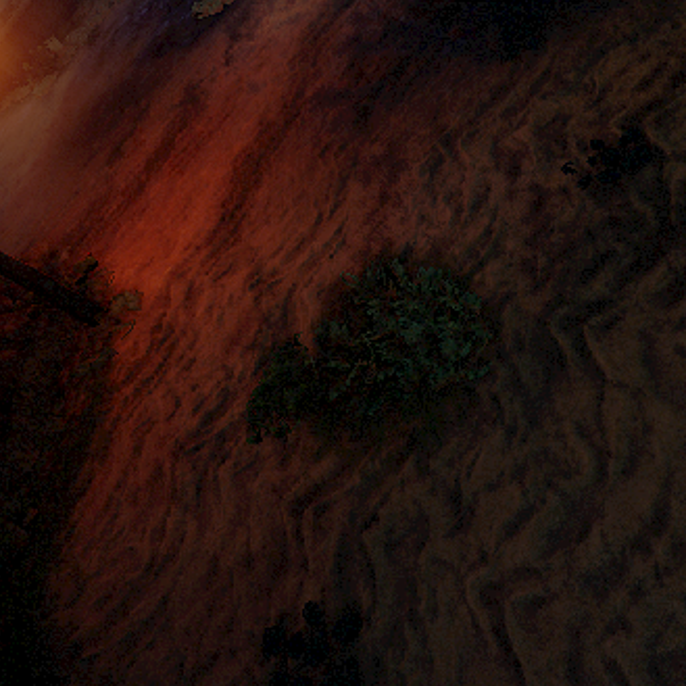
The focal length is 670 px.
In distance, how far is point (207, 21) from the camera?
9524mm

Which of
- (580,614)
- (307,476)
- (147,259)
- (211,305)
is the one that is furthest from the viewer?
(147,259)

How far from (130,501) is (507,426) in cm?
310

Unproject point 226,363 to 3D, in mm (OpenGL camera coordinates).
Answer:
(-899, -121, -5402)

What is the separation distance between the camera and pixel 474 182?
450 centimetres

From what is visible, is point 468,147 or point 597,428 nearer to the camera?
point 597,428

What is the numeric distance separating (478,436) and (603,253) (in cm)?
124

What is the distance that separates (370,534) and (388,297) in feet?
5.02

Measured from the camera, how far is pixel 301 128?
6.36m

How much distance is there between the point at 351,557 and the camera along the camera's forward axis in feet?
12.8

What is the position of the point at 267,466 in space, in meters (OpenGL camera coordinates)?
(-0.48, -0.76, -4.62)

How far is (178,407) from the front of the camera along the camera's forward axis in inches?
218

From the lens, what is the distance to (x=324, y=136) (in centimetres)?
603

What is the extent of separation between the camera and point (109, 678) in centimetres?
469

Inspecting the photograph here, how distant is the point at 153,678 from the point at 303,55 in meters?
5.81

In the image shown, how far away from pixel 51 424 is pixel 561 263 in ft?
16.3

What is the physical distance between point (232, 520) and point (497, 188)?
9.13 ft

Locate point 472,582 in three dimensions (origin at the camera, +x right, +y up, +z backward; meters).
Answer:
(0.63, -1.11, -3.37)

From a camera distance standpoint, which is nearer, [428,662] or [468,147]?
[428,662]

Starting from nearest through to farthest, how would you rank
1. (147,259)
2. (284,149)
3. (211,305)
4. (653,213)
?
(653,213) < (211,305) < (284,149) < (147,259)

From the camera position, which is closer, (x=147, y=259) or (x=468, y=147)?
(x=468, y=147)

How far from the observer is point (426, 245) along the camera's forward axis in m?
4.55

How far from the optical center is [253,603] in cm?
422
